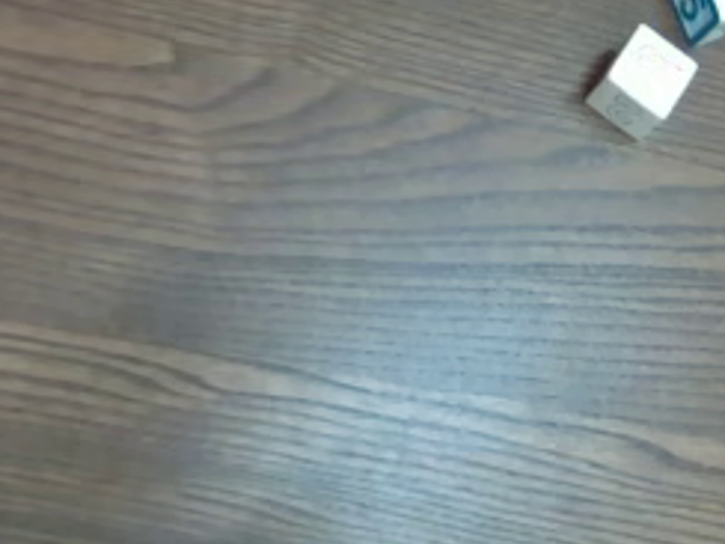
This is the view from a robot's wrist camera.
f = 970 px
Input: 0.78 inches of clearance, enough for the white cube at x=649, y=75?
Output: Nope
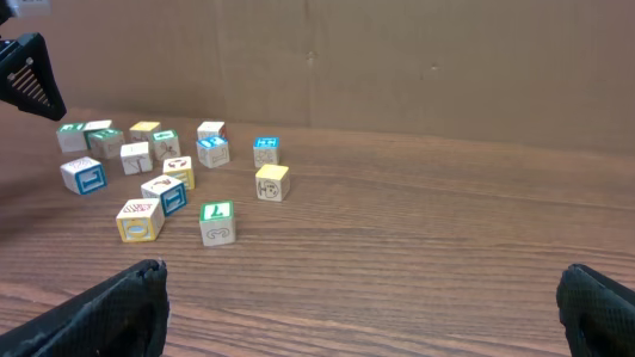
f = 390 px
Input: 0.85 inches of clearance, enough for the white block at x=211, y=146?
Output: Nope
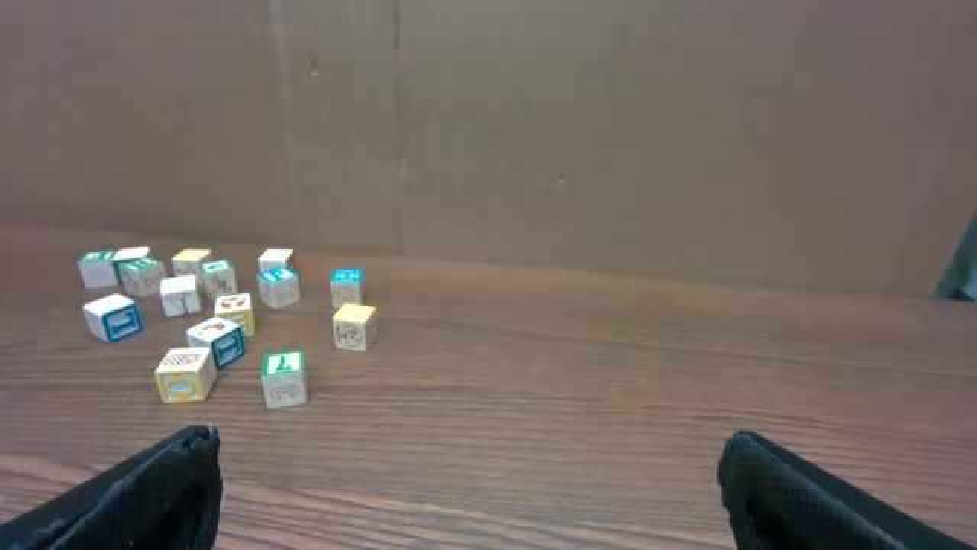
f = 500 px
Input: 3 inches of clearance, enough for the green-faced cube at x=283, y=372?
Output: Yep
